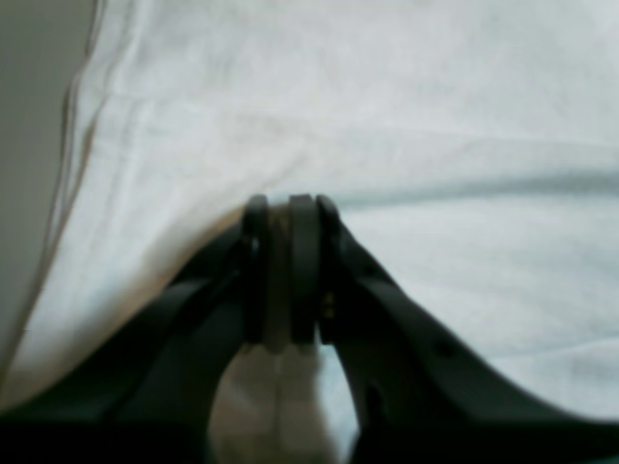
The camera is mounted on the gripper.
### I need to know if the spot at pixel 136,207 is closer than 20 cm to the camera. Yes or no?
yes

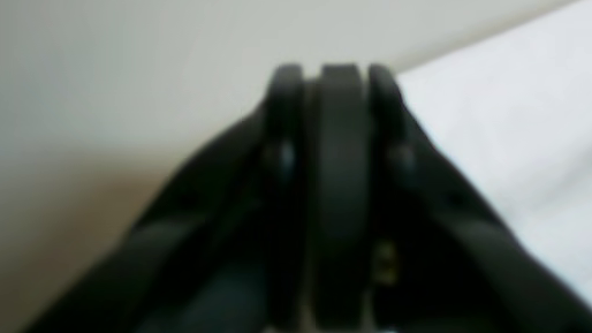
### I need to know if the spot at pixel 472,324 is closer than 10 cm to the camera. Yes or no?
yes

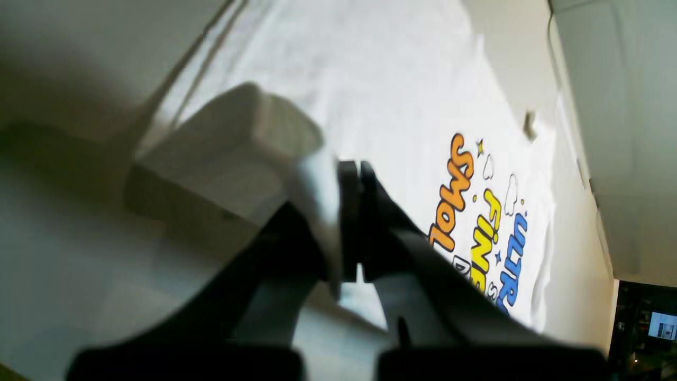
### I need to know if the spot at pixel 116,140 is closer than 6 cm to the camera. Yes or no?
no

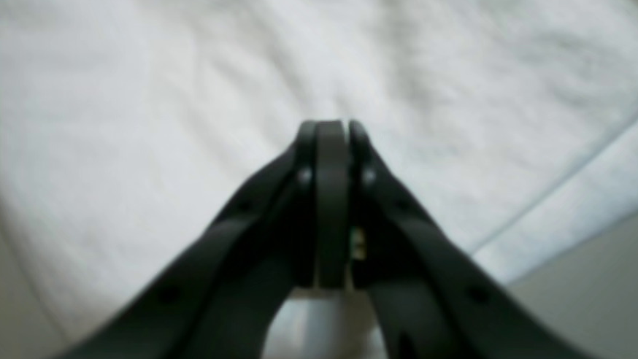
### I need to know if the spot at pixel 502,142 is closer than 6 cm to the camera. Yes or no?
no

